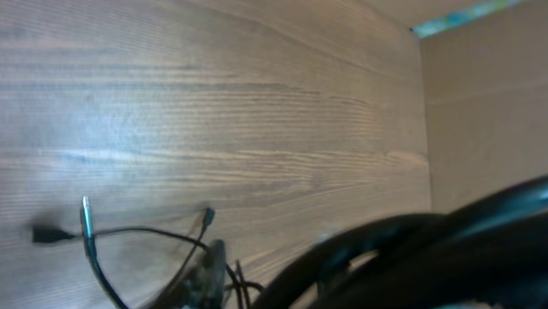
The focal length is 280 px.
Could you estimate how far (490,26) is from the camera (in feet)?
2.480

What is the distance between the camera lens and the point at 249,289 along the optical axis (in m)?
0.426

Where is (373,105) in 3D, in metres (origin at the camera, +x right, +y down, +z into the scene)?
(0.246, -0.120, 0.693)

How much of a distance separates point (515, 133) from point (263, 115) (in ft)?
2.230

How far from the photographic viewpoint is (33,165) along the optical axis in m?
0.283

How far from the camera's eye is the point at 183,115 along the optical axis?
386 millimetres

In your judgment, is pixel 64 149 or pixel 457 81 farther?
pixel 457 81

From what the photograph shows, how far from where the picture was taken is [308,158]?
0.535 m

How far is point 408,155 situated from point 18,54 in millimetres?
822

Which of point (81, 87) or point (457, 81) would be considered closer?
point (81, 87)

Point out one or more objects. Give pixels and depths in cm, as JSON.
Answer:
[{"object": "dark plug", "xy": [47, 233], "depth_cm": 28.6}]

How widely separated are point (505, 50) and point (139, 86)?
2.891 ft

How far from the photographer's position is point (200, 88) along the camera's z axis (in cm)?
40.5

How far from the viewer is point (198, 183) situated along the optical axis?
393 millimetres

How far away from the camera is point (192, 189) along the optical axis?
0.387m

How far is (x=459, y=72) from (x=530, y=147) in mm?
269

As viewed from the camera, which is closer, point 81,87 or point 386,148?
point 81,87

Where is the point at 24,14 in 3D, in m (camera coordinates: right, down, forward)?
(-0.254, -0.142, 0.287)
